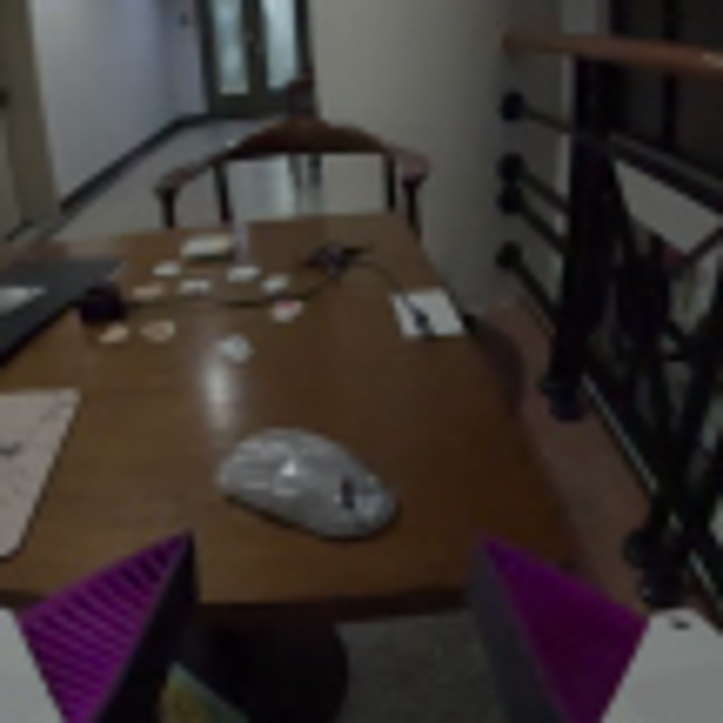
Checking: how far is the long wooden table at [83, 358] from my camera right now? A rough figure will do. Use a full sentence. Looking through the camera, the long wooden table at [83, 358] is about 571 millimeters away.
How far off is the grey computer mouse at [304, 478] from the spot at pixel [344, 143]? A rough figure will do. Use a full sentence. A string stretched from the spot at pixel [344, 143] to the grey computer mouse at [304, 478] would measure 1322 millimeters.
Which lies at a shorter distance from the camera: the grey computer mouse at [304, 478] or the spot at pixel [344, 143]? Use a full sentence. Between the spot at pixel [344, 143] and the grey computer mouse at [304, 478], the nearer to the camera turns out to be the grey computer mouse at [304, 478].
